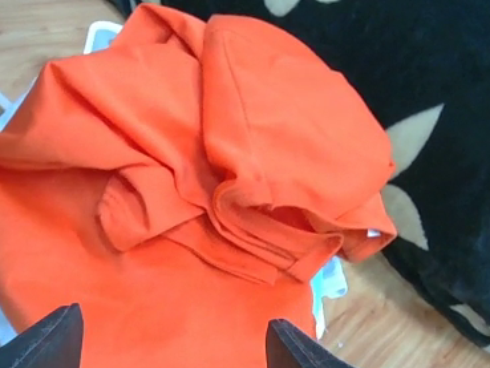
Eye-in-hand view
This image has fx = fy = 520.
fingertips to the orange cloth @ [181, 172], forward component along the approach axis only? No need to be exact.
7 in ahead.
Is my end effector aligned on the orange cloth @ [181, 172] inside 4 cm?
no
